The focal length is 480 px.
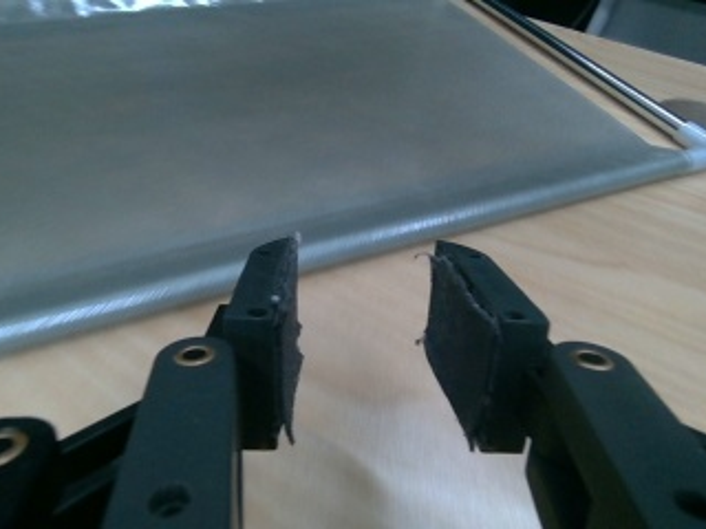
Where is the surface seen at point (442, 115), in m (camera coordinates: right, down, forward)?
(0.048, -0.081, 0.263)

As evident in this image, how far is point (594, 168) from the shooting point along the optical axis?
0.242 m

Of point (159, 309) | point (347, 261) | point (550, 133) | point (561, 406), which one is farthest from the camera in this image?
point (550, 133)

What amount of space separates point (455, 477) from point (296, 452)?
1.75 inches

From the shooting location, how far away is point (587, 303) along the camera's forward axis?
18.4cm

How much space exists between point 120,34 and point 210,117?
0.114m

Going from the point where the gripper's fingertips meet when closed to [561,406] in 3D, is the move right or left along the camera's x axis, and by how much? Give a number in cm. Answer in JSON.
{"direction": "right", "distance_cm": 2.6}

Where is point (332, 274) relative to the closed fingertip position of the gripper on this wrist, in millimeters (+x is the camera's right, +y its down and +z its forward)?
(-10, -3, 66)

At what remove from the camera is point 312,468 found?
0.429ft

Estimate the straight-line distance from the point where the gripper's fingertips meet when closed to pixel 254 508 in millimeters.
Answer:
64

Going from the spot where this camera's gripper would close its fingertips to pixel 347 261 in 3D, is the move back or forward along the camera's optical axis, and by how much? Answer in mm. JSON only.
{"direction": "forward", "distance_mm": 71}

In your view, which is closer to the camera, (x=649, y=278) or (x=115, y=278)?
(x=115, y=278)

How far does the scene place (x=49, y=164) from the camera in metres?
0.202

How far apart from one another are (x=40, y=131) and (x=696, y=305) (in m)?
0.291

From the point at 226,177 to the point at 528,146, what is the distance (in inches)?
6.03

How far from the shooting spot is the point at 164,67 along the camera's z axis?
10.56 inches

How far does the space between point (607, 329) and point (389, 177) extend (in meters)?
0.107

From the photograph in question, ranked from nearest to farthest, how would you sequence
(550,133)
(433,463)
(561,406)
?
(561,406) → (433,463) → (550,133)

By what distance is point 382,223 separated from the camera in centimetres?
20.0

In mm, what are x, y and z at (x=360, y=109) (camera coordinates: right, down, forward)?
(4, -84, 259)

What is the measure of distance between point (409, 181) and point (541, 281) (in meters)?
0.072

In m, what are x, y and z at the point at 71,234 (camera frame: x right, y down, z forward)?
(-0.107, -0.011, 0.176)

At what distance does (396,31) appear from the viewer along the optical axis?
333 millimetres

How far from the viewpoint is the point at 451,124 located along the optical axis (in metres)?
0.258

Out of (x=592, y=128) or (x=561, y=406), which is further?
(x=592, y=128)

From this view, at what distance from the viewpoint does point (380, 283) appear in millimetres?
178

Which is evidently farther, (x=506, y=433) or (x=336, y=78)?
(x=336, y=78)
